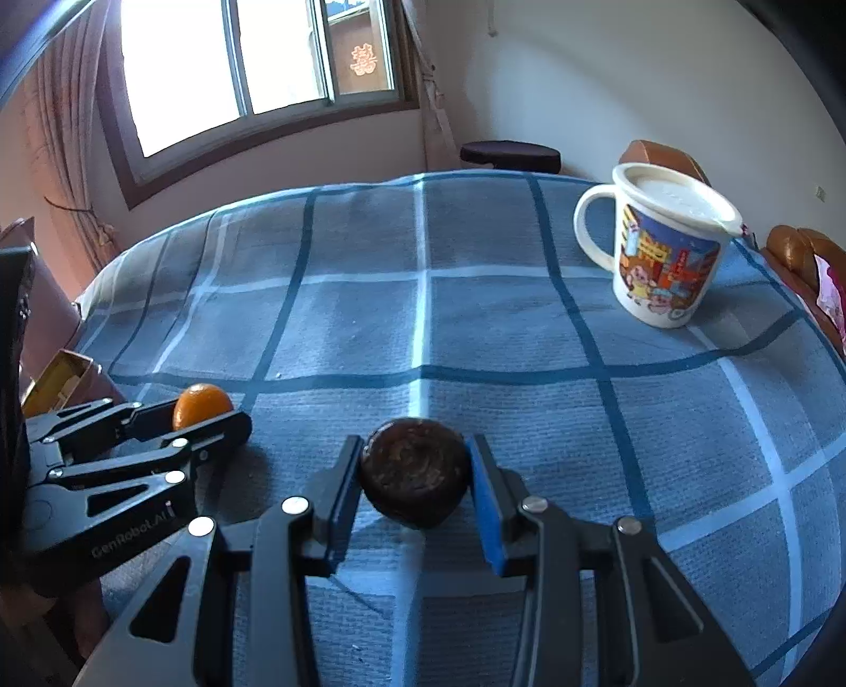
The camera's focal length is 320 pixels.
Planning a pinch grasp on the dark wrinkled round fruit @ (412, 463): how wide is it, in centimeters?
3.7 centimeters.

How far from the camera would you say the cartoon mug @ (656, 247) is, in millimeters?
144 millimeters.

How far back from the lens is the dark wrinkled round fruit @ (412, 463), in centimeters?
10.2 centimeters.

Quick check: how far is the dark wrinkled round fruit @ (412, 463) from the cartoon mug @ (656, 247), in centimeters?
18.3 centimeters.

